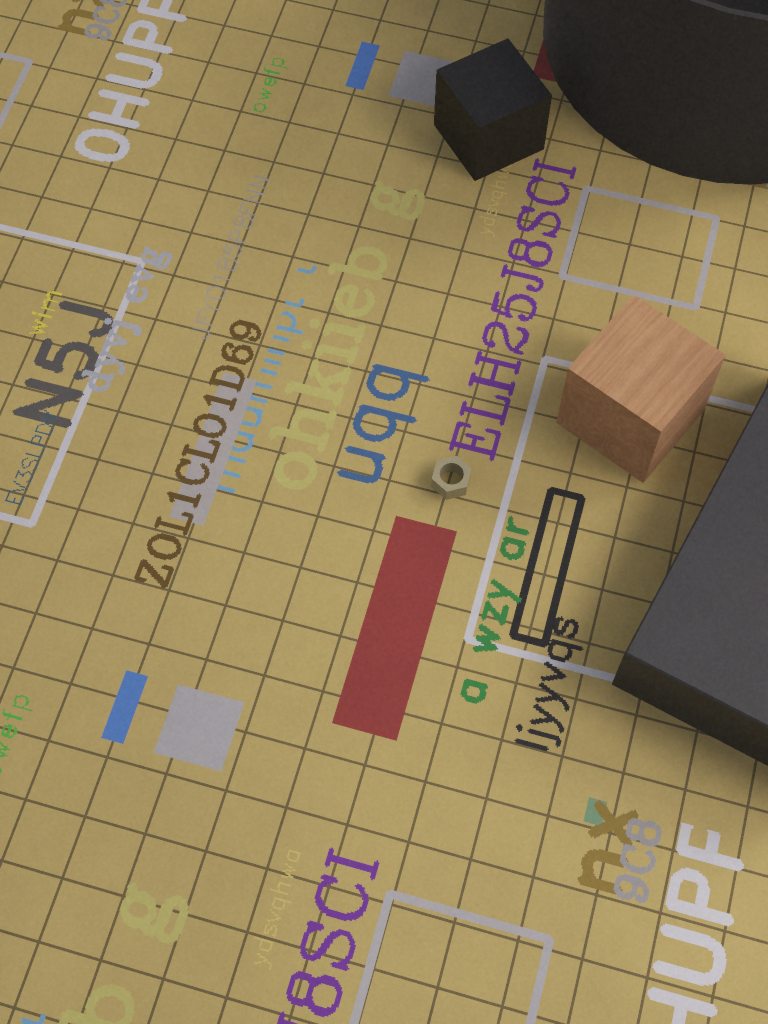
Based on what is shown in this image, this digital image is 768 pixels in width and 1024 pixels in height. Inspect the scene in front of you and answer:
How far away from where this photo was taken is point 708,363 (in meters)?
0.663

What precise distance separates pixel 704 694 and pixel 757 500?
0.090 meters

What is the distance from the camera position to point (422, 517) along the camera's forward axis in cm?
68.5

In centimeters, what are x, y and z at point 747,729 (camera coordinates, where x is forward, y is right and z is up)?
(61.5, 14.5, -8.7)

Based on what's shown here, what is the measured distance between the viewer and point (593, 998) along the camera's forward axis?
1.956ft

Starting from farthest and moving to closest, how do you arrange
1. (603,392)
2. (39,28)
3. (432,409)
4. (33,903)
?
(39,28) > (432,409) > (603,392) > (33,903)

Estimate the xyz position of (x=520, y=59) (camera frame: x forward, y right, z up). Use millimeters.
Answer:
(745, 66, 219)

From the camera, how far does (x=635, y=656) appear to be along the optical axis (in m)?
0.615

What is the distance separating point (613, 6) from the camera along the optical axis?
69.9 centimetres

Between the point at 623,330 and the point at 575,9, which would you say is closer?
the point at 623,330

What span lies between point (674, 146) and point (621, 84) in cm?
4.1

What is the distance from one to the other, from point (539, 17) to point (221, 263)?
0.731 ft

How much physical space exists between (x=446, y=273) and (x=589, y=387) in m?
0.116

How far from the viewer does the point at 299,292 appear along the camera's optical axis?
73.5 cm

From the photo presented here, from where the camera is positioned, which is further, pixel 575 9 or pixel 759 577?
pixel 575 9

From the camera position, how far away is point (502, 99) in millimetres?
735

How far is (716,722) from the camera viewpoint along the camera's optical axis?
62.6 centimetres
